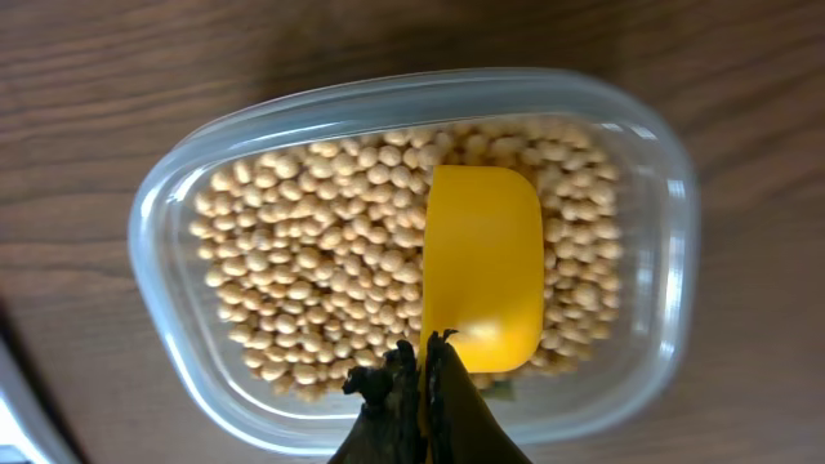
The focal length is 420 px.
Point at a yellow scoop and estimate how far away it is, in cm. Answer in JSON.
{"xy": [482, 237], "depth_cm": 11.7}
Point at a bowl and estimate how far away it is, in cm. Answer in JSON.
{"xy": [565, 406], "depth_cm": 14.2}
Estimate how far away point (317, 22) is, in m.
0.163
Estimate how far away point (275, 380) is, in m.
0.156
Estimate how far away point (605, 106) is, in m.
0.105
